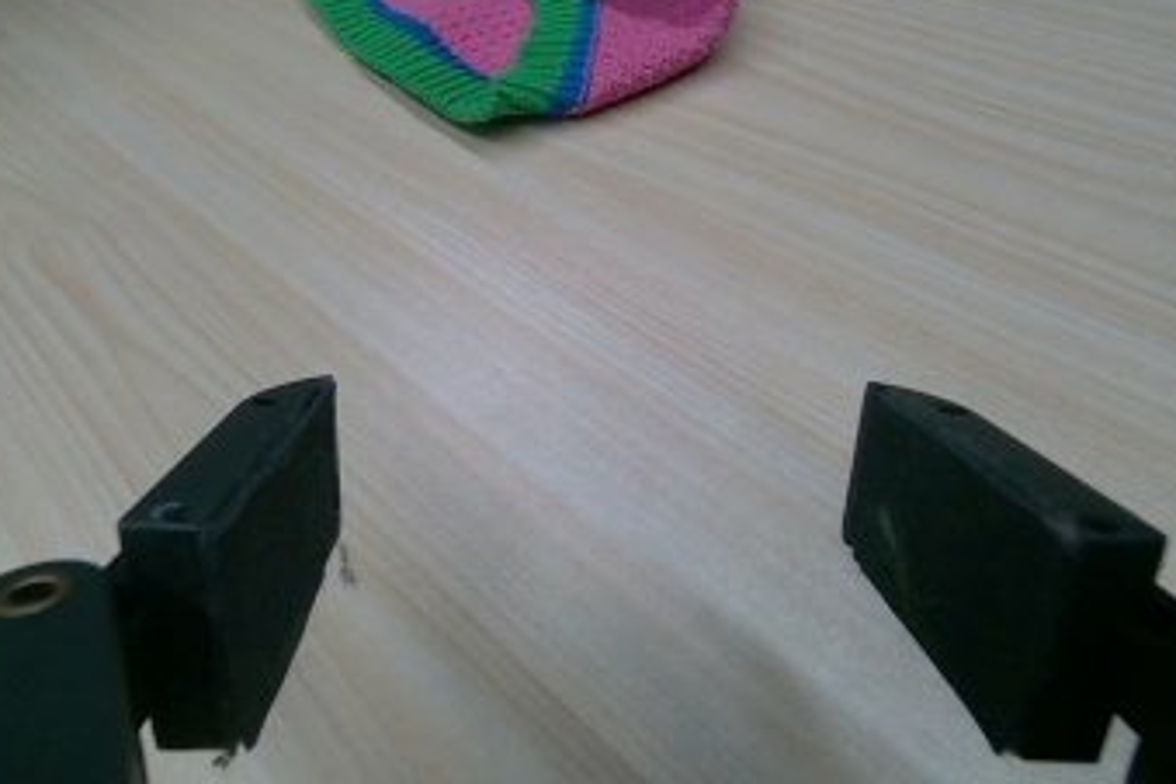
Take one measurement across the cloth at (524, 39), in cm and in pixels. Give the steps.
Real span ≈ 12.6 cm
Endpoints: (338, 39), (719, 39)
Span in the image = 719 - 338 = 381 px
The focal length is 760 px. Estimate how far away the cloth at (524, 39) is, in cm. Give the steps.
Depth = focal length × real span / span in the image = 760 × 12.6 / 381 = 25.1 cm
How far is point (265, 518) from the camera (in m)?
0.072
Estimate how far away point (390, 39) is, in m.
0.246
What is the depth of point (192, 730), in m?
0.066
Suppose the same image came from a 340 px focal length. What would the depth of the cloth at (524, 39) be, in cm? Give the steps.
Depth = focal length × real span / span in the image = 340 × 12.6 / 381 = 11.2 cm
